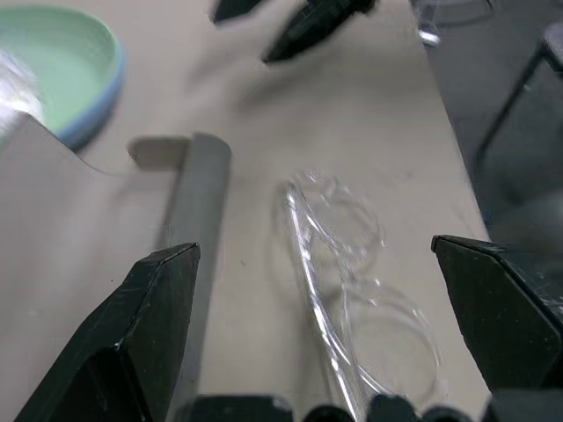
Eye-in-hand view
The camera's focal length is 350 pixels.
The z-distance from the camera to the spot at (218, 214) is 17.3 centimetres.
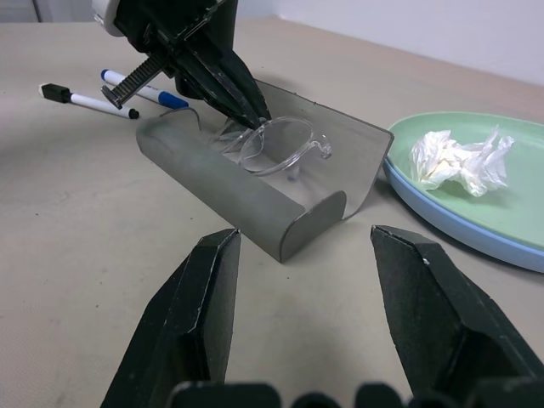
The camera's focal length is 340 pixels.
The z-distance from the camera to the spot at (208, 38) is 18.5 centimetres.
